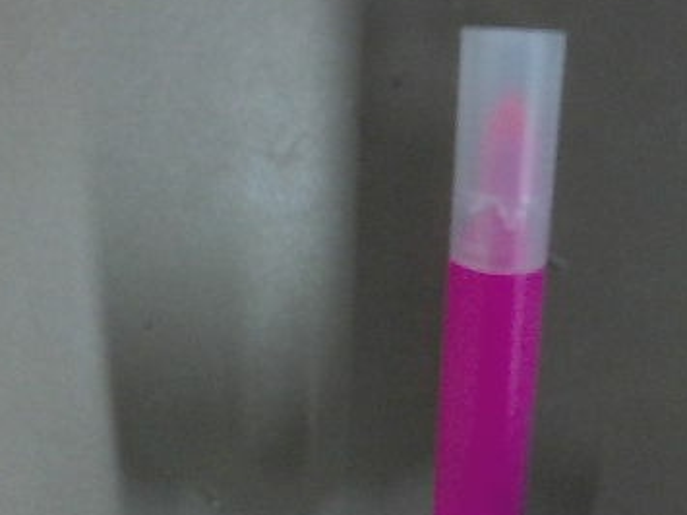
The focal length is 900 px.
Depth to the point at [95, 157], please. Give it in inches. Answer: 5.8
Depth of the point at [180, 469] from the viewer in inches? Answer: 6.3
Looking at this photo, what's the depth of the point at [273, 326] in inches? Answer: 6.0
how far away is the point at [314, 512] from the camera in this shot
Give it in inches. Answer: 6.4
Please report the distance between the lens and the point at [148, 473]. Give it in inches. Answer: 6.4
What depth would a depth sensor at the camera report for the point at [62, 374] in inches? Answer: 6.2
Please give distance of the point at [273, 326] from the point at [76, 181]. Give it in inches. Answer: 1.6
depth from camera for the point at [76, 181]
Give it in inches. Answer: 5.9
